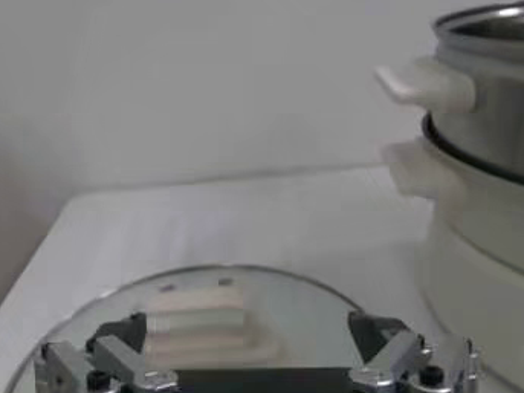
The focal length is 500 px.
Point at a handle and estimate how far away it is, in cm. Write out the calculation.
Position in the image: (423, 84)
Endpoints: (382, 84), (474, 84)
Span in pixels = 474 - 382 = 92 px
True span ≈ 5.3 cm
Distance = focal length * true span / span in pixels = 500 * 5.3 / 92 = 28.8 cm
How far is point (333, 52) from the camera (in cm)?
63.6
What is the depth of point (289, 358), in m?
0.368
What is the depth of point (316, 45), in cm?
63.1
